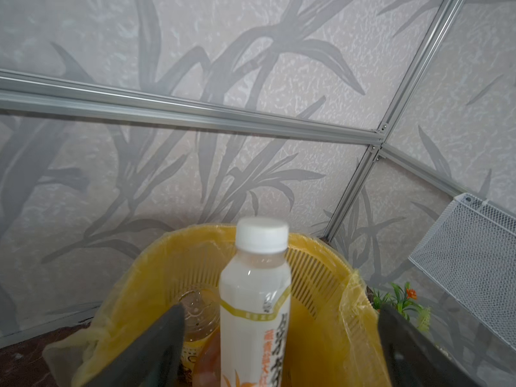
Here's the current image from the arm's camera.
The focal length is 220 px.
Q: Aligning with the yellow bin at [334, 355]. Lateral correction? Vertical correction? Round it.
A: Right: 3 inches / down: 8 inches
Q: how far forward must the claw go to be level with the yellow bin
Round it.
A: 4 inches
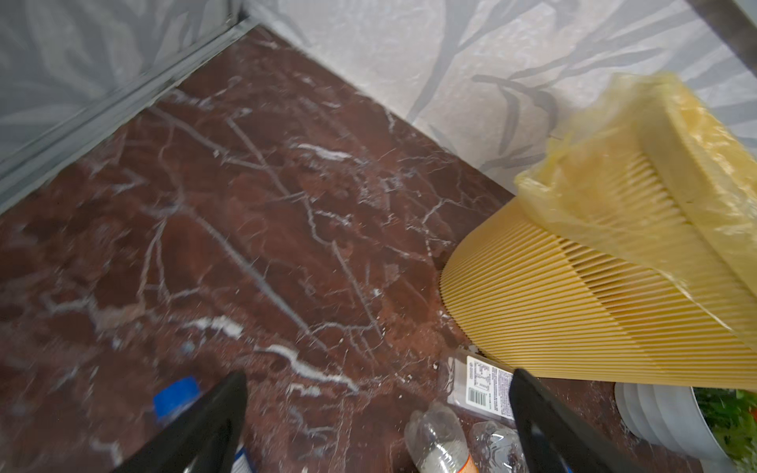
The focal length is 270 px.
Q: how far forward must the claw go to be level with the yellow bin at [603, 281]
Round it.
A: 5 inches
